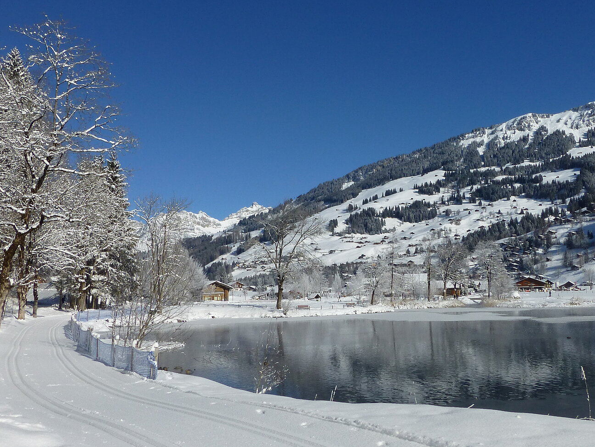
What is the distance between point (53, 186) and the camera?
28815 millimetres

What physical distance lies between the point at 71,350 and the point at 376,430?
17.8m

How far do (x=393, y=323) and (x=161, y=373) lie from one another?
35775mm

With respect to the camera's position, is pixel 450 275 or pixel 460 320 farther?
pixel 450 275

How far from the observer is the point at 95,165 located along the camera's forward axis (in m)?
30.3

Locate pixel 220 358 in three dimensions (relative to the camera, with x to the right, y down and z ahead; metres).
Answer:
(-3.81, 6.78, 25.89)

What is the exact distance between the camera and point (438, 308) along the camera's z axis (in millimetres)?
72586

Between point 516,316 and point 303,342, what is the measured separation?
3000cm

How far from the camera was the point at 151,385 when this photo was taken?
1395 centimetres

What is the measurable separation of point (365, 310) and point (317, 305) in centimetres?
686

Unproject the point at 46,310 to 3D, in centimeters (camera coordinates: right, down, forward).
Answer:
(-2643, 918, 5574)

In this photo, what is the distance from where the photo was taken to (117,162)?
176ft

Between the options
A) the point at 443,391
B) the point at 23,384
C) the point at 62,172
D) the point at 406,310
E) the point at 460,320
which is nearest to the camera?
the point at 23,384

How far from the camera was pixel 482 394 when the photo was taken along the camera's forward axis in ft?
54.1

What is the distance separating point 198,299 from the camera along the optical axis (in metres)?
72.3

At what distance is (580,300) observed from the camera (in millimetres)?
73451

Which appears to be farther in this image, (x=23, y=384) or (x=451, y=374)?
(x=451, y=374)

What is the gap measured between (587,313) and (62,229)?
54.0 metres

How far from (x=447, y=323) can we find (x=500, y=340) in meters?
15.0

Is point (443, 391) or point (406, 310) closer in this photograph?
point (443, 391)

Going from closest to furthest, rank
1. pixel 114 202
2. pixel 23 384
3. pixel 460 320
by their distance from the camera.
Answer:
pixel 23 384 < pixel 114 202 < pixel 460 320

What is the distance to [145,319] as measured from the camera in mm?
25165

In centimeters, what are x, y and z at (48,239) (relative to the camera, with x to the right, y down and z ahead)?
(-1503, 93, 3187)
